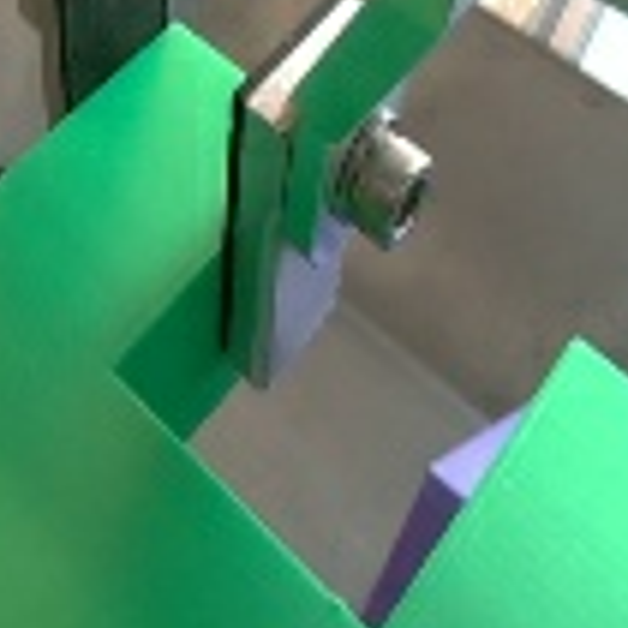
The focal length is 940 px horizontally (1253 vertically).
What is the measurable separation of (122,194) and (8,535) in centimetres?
4.3

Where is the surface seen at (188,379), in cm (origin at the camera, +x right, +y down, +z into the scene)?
(-1.8, 0.7, 13.7)

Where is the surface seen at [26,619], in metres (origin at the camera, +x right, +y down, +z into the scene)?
(-0.031, 0.025, 0.098)

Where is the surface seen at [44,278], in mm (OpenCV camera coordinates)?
(-35, -4, 120)

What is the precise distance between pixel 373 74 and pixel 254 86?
1.4 cm

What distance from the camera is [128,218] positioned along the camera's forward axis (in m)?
0.13

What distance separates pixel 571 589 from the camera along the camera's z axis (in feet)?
0.35

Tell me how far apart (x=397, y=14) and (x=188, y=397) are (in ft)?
0.17

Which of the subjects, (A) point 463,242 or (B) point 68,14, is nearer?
(B) point 68,14

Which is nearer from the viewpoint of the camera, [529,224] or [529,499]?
[529,499]

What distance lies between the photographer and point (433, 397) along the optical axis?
526 millimetres

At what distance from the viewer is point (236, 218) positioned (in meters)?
0.12

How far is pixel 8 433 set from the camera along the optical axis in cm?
10.8

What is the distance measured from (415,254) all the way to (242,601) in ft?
1.55

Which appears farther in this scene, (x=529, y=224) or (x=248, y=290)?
(x=529, y=224)

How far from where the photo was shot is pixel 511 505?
113mm

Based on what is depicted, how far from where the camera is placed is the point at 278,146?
0.11 m

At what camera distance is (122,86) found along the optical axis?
0.465 feet

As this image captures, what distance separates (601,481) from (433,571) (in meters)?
0.02

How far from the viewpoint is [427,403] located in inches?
20.17

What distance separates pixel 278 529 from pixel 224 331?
0.583 feet
